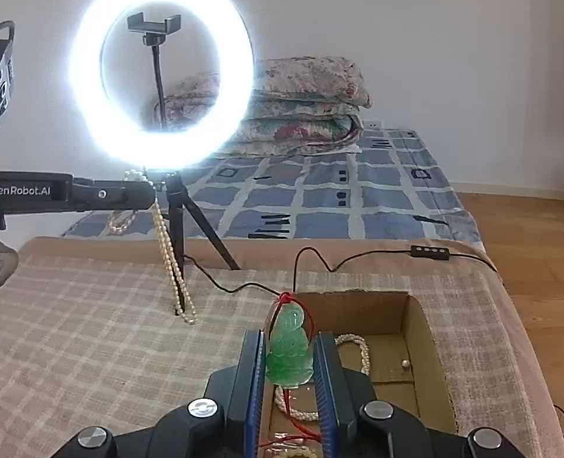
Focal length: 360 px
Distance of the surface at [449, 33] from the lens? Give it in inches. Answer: Approximately 51.6 inches.
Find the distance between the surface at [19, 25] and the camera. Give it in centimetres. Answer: Approximately 59.1 centimetres.
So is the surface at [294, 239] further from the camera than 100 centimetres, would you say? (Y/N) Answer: N.
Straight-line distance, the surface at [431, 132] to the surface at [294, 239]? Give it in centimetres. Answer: Approximately 116.9 centimetres.
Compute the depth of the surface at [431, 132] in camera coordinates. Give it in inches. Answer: Approximately 60.8 inches.
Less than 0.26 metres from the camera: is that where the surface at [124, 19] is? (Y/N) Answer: N.
